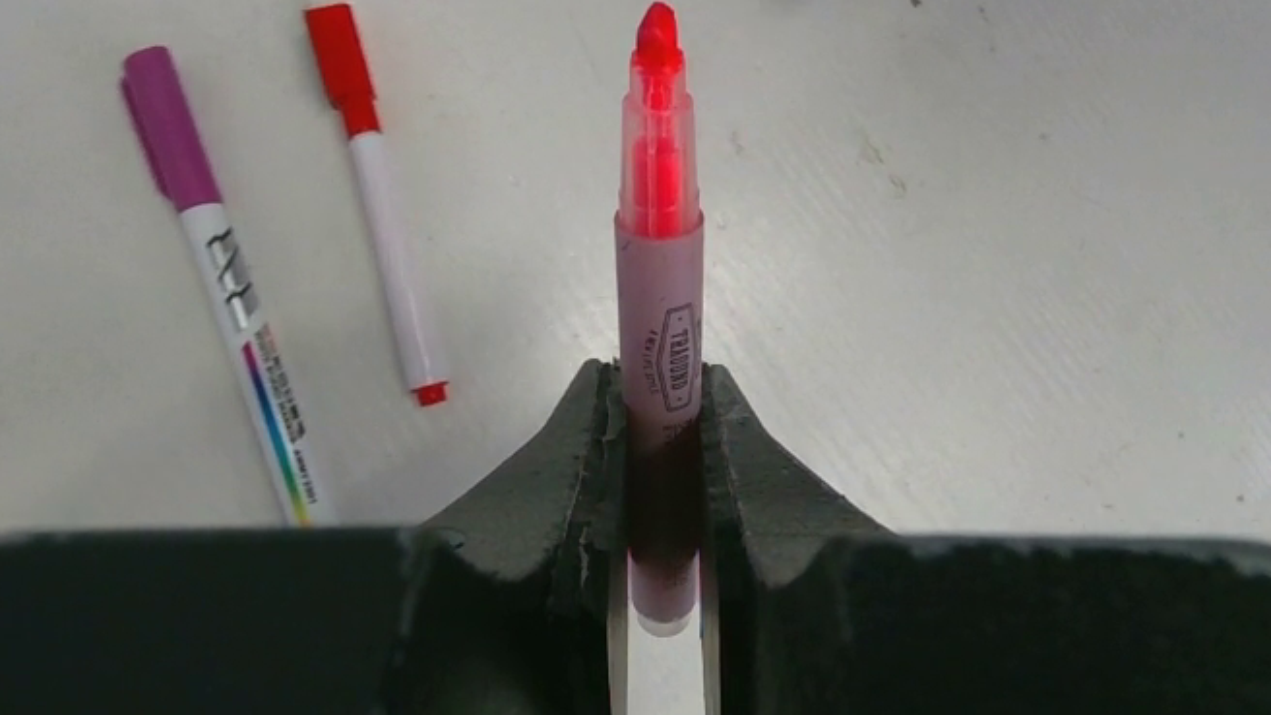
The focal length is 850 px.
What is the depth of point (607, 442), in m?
0.10
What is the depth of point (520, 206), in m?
0.23
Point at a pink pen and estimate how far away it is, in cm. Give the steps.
Position in the image: (657, 217)
Edge pixels: (619, 318), (700, 318)
Apparent size = 700 − 619 = 81 px
Physical size ≈ 1.0 cm
Distance = focal length × physical size ÷ apparent size = 850 × 1.0 ÷ 81 = 10.5 cm
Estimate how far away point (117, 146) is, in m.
0.21
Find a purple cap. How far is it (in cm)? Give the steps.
Position in the image: (150, 86)
Edge pixels: (138, 51), (193, 206)
Apparent size = √((193 − 138)² + (206 − 51)²) = 164 px
Physical size ≈ 4.1 cm
Distance = focal length × physical size ÷ apparent size = 850 × 4.1 ÷ 164 = 21.2 cm
